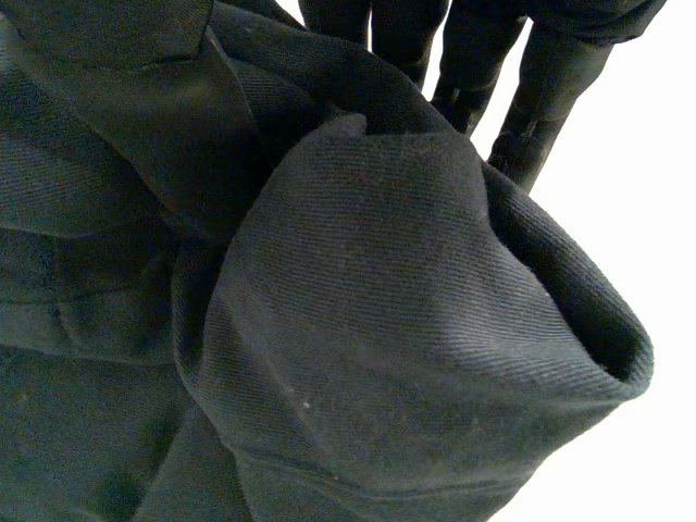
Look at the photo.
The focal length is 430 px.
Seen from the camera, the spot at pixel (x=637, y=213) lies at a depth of 59.0 cm.
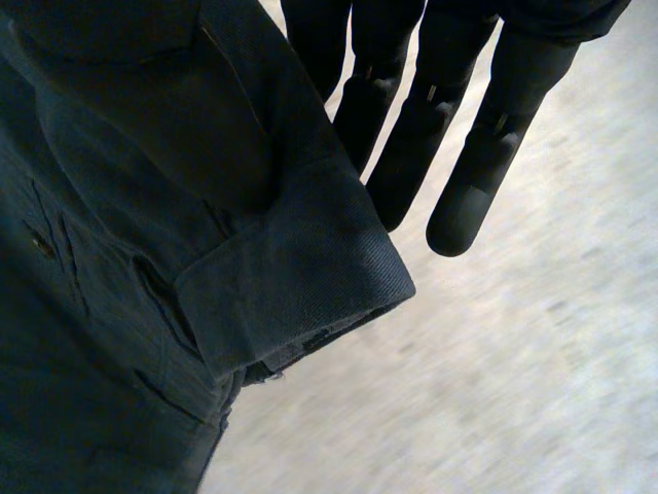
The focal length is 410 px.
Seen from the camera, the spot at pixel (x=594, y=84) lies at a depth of 81.3 cm.
